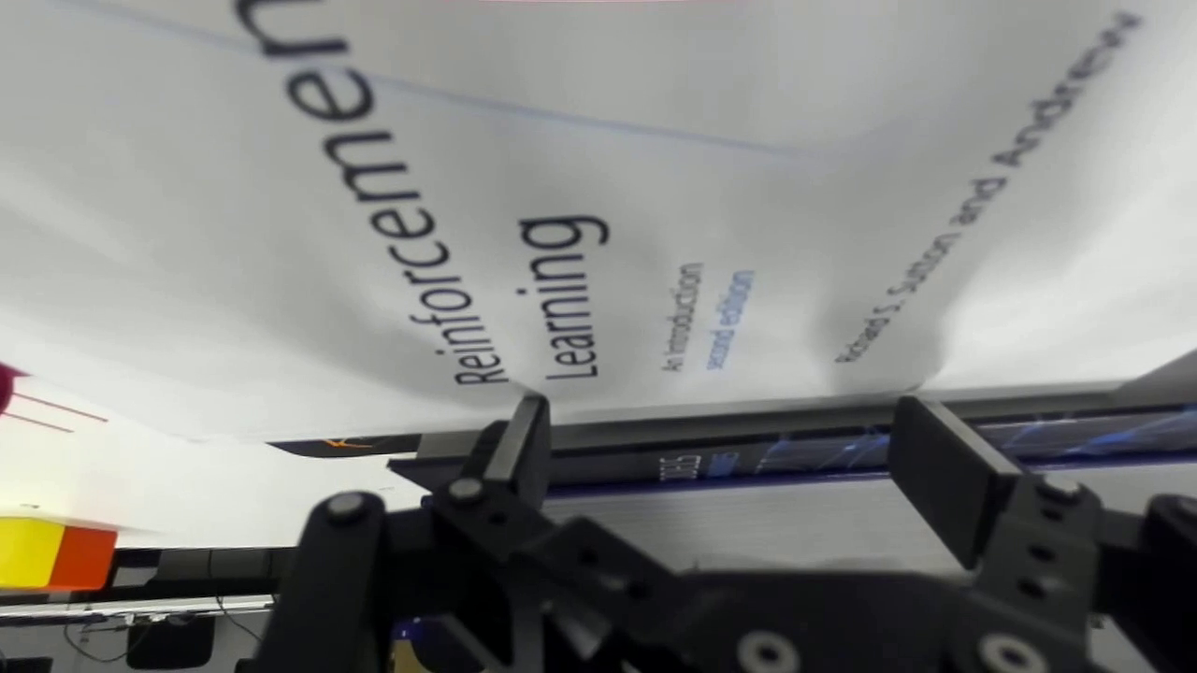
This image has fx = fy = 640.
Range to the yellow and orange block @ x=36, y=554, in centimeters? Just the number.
54.1
